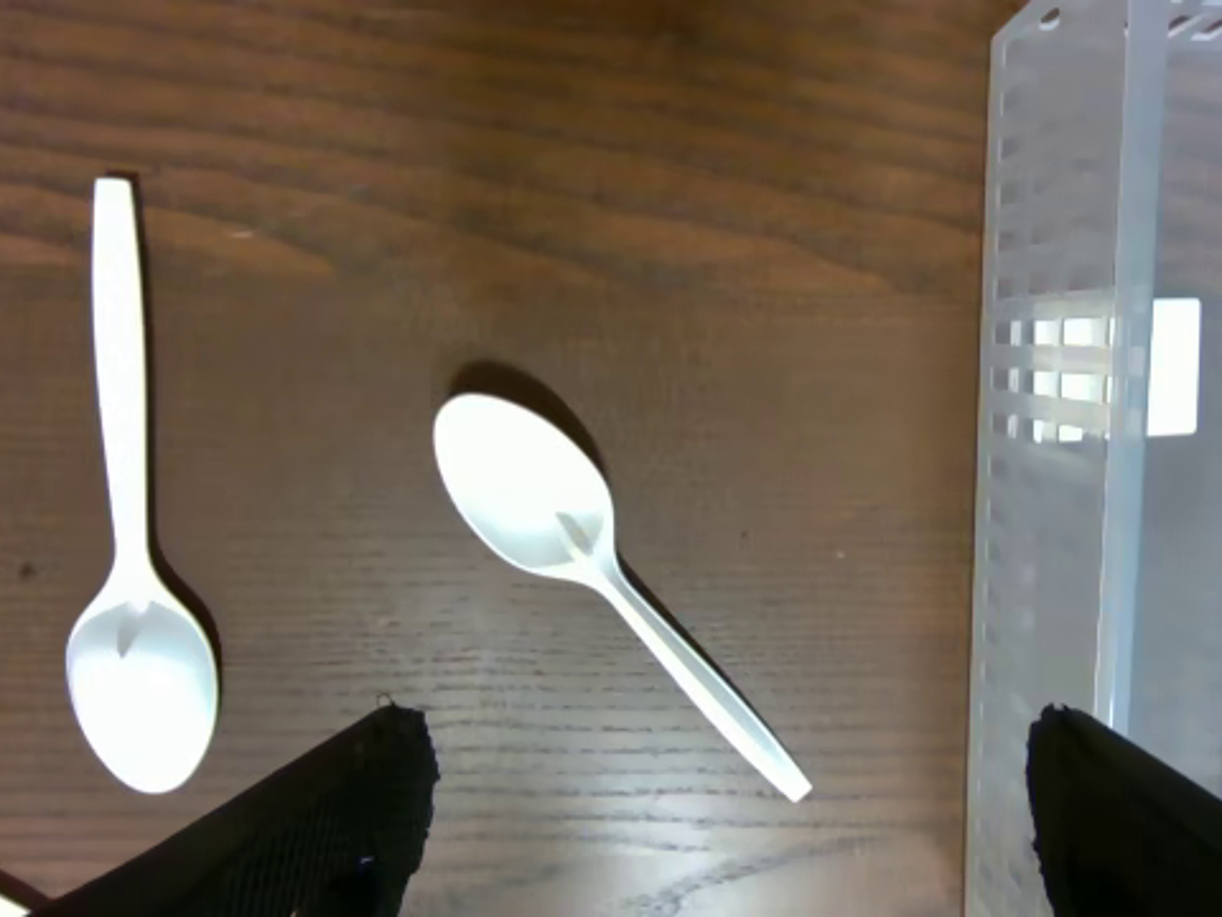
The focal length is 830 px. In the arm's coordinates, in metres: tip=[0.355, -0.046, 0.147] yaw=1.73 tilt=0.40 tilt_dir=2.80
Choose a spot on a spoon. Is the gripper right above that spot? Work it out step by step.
Spoon: pixel (525, 485)
Going straight down, the gripper lands at: (613, 520)
Offset right in the image ≈ -0.026 m
Offset up in the image ≈ 0.010 m
Image right, in the arm's axes = (cos(yaw), sin(yaw)) = (cos(1.73), sin(1.73)) = (-0.159, 0.987)
Image up, in the arm's axes = (-sin(yaw), cos(yaw)) = (-0.987, -0.159)
Move = offset right × image right + offset up × image up = -0.026 × (-0.159, 0.987) + 0.010 × (-0.987, -0.159) = (-0.006, -0.027) m
New position = tip + move = (0.355, -0.046) + (-0.006, -0.027) = (0.349, -0.073) m
Length of the move = √((-0.006)² + (-0.027)²) = 0.028 m
Lined up (within 0.02 m)? 0.028 ≥ 0.02, so no
